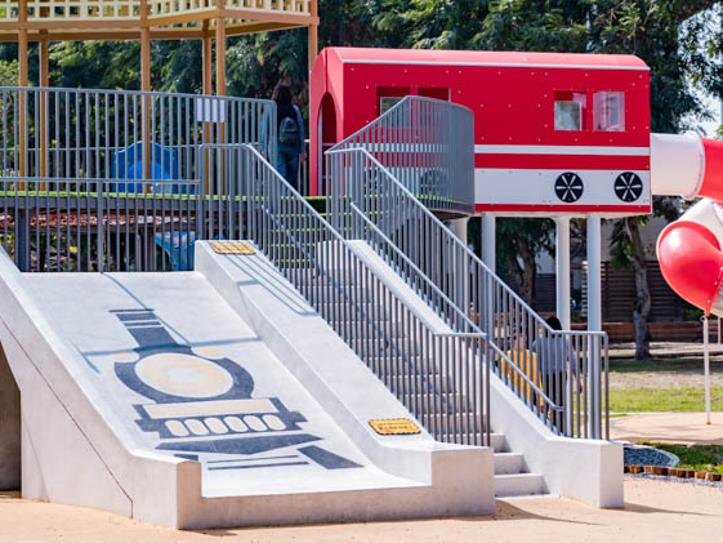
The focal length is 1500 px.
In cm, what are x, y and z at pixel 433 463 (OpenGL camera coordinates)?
(58, -154, -1206)

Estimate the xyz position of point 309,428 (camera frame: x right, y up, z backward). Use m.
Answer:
(-0.46, -1.42, -13.56)

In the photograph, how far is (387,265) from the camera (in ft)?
51.7

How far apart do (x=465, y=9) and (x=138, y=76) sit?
994 centimetres

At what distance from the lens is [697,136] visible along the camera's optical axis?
79.9 feet

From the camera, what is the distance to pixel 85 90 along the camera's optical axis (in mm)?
18067

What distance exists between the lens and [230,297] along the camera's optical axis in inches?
637

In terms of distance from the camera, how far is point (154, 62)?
42.8 metres

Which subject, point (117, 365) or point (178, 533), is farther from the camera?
point (117, 365)

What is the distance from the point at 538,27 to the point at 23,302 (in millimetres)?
25391

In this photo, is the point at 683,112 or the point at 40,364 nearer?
the point at 40,364

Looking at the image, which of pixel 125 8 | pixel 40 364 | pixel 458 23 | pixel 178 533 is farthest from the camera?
pixel 458 23

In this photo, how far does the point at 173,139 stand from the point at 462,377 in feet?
22.2

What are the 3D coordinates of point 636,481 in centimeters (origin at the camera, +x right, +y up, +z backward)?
(279, -213, -1519)

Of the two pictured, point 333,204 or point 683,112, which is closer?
point 333,204

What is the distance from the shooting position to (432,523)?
11782 mm

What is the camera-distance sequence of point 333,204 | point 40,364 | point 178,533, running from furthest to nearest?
point 333,204 > point 40,364 > point 178,533

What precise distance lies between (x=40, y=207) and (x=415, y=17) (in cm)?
2298

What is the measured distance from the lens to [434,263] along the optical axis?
15.2 metres

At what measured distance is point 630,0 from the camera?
39.0 metres

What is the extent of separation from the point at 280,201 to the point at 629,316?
37195mm

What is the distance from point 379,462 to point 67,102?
24.3 feet

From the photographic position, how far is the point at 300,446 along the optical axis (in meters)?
13.1
